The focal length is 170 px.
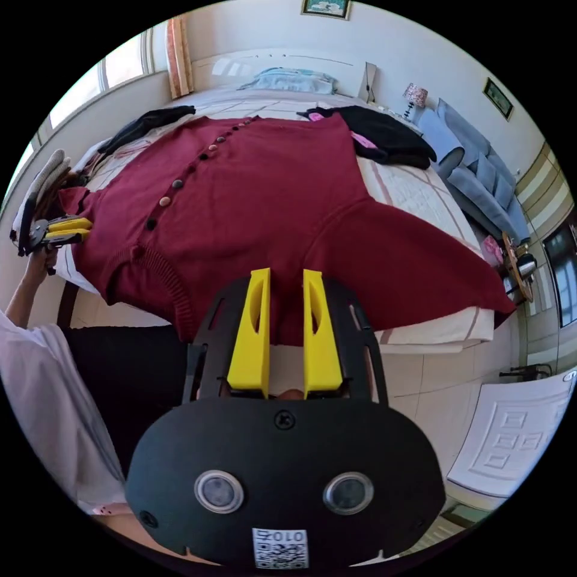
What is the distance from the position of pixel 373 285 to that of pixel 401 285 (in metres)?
0.04

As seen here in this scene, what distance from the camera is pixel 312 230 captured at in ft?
0.58

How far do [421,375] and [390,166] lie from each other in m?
0.99

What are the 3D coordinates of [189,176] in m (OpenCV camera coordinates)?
(-0.158, -0.189, 0.204)

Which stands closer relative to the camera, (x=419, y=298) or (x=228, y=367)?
(x=228, y=367)

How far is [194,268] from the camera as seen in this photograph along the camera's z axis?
17.7 cm

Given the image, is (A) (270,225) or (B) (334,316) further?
(A) (270,225)

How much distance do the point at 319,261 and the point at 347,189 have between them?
128 millimetres

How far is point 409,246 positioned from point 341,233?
0.288 feet

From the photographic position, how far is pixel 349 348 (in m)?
0.07

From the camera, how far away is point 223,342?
7.4 cm

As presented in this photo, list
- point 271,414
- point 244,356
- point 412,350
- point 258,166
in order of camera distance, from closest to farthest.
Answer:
1. point 271,414
2. point 244,356
3. point 258,166
4. point 412,350

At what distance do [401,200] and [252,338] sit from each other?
31.2 cm

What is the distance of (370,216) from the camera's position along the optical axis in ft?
0.58

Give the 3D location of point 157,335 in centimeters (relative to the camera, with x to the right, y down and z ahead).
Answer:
(-21.4, 6.7, 22.1)

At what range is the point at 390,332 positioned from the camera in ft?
0.62

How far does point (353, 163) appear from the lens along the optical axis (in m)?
0.23

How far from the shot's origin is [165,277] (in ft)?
0.59

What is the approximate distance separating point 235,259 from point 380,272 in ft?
0.53

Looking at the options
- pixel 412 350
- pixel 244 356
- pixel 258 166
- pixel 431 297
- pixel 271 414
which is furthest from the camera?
pixel 412 350

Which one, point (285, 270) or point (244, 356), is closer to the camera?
point (244, 356)

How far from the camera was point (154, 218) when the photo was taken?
177 millimetres

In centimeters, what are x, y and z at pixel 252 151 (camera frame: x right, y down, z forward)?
(-6.3, -25.7, 23.4)
